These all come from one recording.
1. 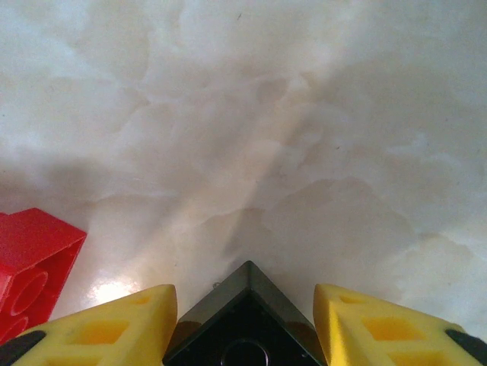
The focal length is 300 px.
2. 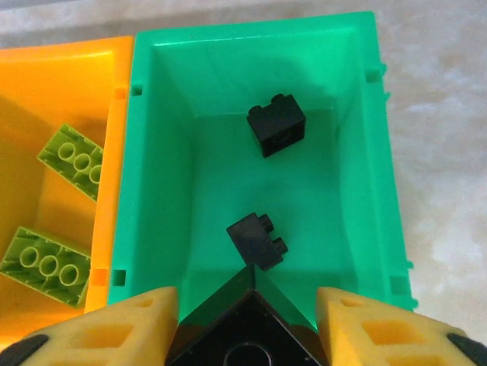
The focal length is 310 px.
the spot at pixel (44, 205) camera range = 0.226m
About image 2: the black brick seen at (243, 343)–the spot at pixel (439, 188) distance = 0.177m
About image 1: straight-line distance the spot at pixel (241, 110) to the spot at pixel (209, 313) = 0.060m
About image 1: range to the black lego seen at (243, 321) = 0.080m
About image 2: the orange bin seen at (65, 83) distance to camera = 0.187m
